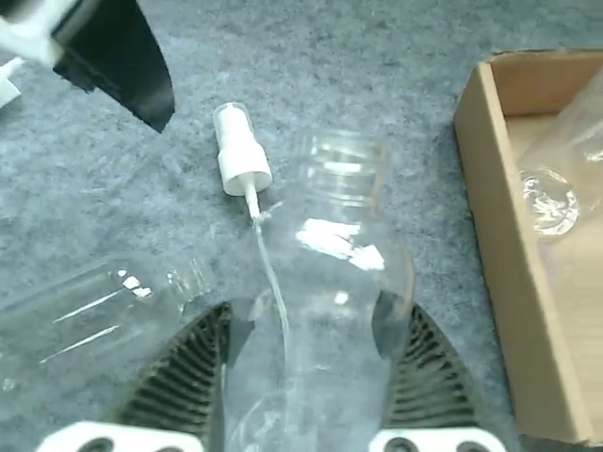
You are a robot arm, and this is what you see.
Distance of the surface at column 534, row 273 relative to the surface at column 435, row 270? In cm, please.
4.9
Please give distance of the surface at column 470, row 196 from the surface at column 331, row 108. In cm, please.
8.4
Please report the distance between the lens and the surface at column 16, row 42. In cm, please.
10.1
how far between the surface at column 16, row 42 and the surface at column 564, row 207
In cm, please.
21.6
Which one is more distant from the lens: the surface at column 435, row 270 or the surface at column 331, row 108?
surface at column 331, row 108
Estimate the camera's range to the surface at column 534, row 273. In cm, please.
14.8
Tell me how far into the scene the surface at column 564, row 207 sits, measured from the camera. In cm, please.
20.0
